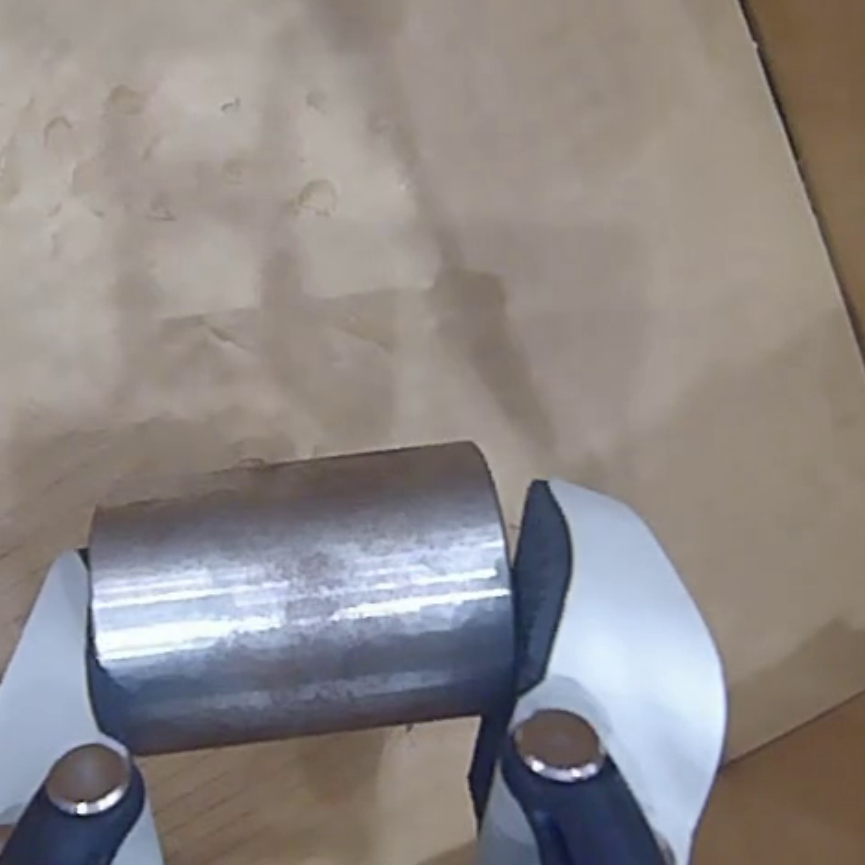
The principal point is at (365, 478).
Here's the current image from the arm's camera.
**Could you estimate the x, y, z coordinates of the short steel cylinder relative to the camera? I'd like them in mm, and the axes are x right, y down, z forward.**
(-7, 16, 103)

